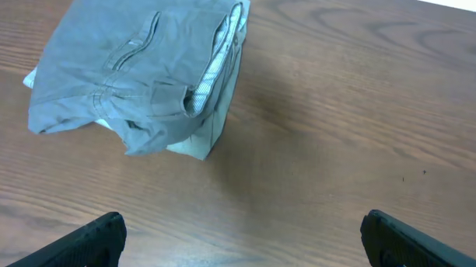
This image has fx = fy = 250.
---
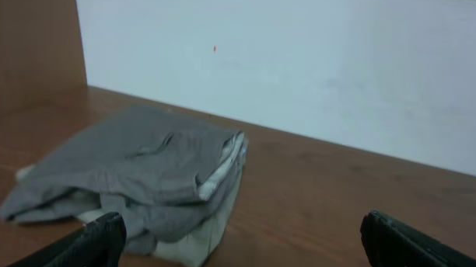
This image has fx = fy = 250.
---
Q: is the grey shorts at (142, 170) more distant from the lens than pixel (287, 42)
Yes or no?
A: No
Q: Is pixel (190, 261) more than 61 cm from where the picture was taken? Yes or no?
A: No
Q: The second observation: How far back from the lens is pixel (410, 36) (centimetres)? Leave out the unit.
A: 50.4
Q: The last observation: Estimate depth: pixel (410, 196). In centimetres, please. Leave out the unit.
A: 48.4
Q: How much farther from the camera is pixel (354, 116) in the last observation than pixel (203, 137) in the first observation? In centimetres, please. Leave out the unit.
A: 25.1
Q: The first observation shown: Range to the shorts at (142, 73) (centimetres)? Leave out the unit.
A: 32.5
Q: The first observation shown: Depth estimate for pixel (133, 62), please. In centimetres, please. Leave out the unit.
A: 33.7
